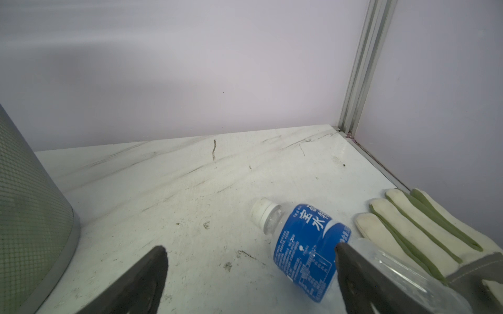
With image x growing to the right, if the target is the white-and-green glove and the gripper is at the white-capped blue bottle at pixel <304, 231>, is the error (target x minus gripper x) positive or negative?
positive
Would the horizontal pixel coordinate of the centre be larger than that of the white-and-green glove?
no
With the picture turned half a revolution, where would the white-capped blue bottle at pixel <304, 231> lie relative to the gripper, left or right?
left
